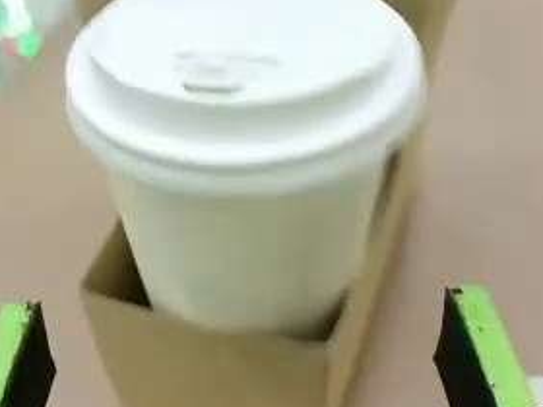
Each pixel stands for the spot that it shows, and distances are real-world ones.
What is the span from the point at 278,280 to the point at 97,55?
0.077 metres

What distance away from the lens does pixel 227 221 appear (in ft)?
0.558

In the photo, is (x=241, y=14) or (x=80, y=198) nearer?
(x=241, y=14)

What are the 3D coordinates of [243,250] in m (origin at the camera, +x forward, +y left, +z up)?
(0.178, 0.007, -0.012)

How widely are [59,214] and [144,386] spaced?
0.145 meters

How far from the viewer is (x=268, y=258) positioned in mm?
182

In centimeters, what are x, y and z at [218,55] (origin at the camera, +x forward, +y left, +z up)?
(16.1, 1.2, 3.4)

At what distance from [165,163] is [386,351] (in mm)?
183

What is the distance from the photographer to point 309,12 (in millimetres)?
174

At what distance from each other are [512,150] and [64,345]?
0.265 m

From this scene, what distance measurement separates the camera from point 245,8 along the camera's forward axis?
176mm

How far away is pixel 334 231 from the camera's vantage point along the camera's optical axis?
0.609ft

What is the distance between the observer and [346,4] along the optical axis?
17.7cm

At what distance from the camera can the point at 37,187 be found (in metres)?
0.379

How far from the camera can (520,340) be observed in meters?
0.305

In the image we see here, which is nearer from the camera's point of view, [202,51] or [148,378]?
[202,51]

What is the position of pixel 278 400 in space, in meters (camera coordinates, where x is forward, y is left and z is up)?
(0.228, -0.003, -0.065)

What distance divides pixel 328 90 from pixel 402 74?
0.024 meters

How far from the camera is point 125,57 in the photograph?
0.530ft

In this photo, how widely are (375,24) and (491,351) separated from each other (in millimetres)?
89

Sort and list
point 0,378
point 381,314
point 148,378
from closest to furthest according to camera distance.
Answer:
point 0,378
point 148,378
point 381,314

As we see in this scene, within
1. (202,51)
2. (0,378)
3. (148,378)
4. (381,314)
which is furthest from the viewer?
(381,314)
